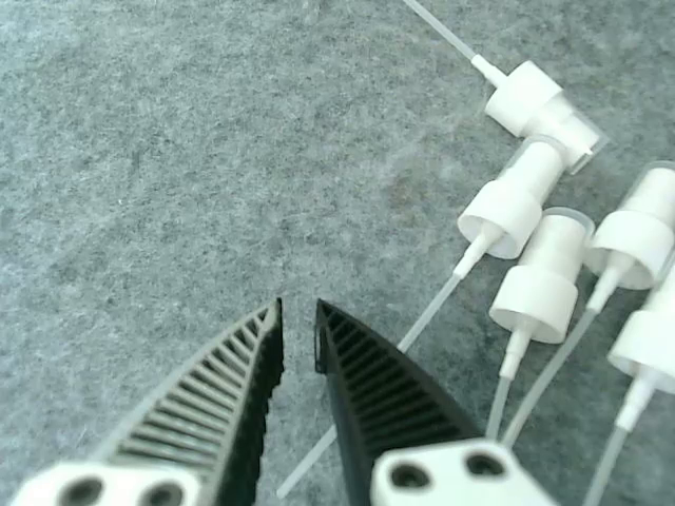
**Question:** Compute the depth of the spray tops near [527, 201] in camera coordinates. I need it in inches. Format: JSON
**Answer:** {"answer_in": 5.8}

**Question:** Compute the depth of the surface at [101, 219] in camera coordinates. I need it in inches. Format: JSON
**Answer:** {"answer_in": 6.9}

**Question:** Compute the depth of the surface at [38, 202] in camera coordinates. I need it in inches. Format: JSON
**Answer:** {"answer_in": 7.0}

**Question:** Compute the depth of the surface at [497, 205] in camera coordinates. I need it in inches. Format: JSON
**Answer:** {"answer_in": 5.8}

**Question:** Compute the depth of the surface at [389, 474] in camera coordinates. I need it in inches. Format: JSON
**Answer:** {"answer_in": 2.9}

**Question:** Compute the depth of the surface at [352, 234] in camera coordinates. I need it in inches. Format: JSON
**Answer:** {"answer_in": 6.6}

